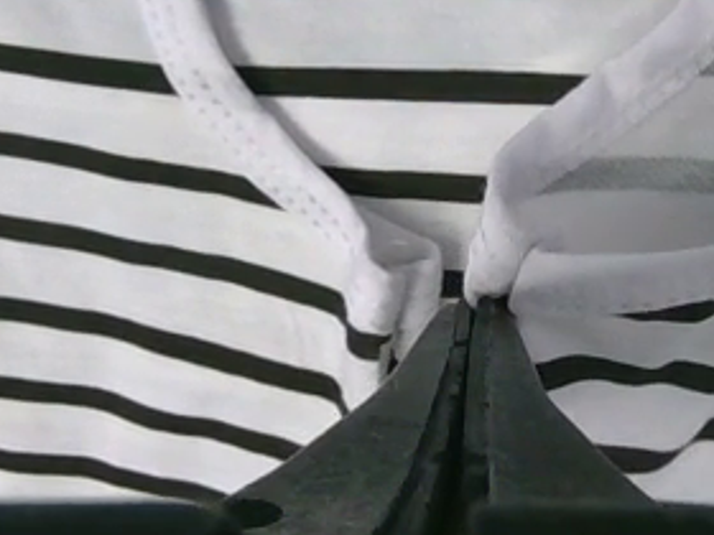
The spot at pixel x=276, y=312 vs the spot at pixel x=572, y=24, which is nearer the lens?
The spot at pixel x=572, y=24

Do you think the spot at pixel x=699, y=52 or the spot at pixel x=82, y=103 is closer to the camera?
The spot at pixel x=699, y=52

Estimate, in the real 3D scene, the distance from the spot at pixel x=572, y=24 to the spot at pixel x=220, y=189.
Approximately 75 millimetres

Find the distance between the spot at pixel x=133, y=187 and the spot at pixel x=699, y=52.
Approximately 112 millimetres

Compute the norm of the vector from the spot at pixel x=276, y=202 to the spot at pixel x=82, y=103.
Approximately 43 millimetres

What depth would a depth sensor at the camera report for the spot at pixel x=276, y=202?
Approximately 190 millimetres

